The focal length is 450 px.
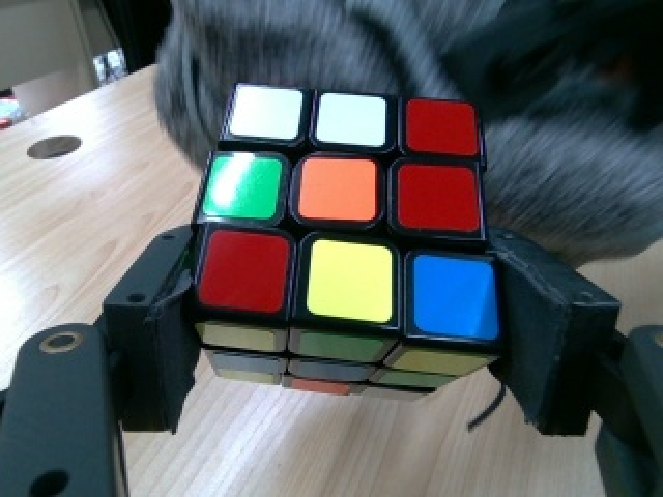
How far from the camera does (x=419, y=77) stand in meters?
0.115

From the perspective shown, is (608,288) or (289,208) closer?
(289,208)

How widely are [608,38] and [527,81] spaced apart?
20 mm

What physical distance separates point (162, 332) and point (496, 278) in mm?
61

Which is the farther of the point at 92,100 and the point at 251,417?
the point at 92,100

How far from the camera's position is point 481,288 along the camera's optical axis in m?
0.085

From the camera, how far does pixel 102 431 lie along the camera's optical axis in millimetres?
51

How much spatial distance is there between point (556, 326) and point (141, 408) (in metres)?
0.068

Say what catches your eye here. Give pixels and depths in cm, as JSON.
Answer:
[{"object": "cube", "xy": [344, 232], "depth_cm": 8.8}]

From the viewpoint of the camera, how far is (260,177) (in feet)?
0.298

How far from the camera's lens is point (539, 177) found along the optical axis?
0.133m

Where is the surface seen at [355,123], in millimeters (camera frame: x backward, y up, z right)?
(-96, 27, 5)

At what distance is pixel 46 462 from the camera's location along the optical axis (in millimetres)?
46

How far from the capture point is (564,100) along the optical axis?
127 mm

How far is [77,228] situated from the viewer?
0.306 m

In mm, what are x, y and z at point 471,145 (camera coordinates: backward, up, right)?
(-96, 21, 29)

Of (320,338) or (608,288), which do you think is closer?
(320,338)

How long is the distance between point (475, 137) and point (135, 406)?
8.4cm
